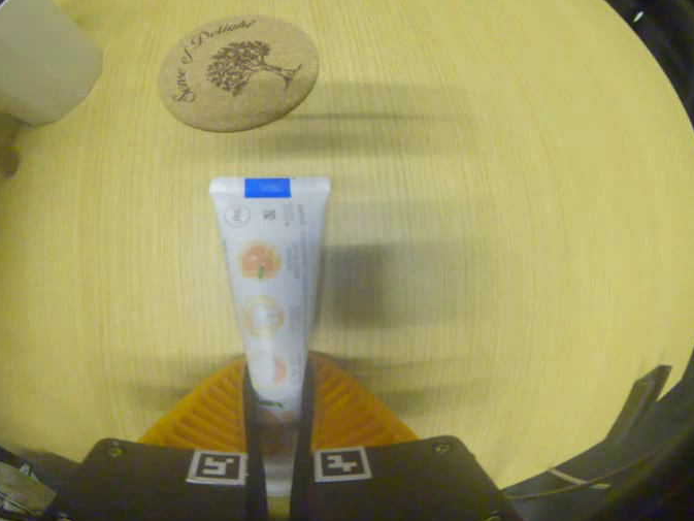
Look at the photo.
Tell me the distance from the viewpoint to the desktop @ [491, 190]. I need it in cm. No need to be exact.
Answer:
16 centimetres
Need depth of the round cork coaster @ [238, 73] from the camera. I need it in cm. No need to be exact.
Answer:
14 centimetres
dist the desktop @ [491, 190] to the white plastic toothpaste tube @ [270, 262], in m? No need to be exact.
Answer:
0.12 metres
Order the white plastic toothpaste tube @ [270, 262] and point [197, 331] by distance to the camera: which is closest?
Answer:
the white plastic toothpaste tube @ [270, 262]
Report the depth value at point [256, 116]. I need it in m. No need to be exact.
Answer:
0.15 metres
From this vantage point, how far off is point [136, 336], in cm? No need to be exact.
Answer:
14 centimetres
